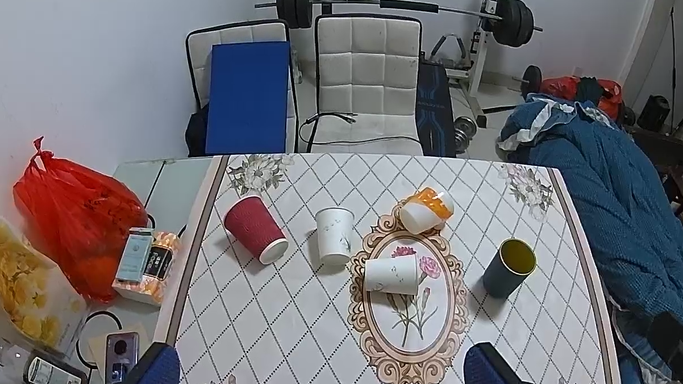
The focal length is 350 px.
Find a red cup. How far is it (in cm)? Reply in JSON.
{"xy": [249, 219], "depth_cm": 63.3}
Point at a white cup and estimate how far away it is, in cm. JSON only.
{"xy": [391, 273], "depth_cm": 56.8}
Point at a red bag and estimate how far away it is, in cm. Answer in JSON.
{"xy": [78, 212], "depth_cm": 55.0}
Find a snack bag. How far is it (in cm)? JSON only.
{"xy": [21, 293], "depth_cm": 43.2}
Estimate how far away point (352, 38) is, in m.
1.16
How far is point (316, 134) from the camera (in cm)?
132.5
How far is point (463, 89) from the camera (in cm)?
220.5
